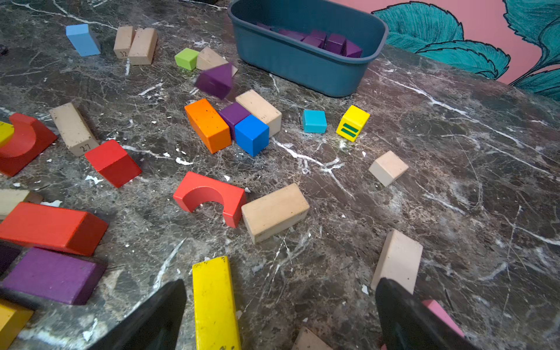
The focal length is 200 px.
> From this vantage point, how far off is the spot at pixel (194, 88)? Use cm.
30.7
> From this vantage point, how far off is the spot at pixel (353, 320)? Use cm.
16.9
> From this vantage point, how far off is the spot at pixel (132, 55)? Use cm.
31.3
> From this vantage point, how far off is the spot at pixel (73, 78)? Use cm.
29.7
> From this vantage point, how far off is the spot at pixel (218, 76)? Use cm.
31.4
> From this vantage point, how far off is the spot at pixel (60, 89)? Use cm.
28.3
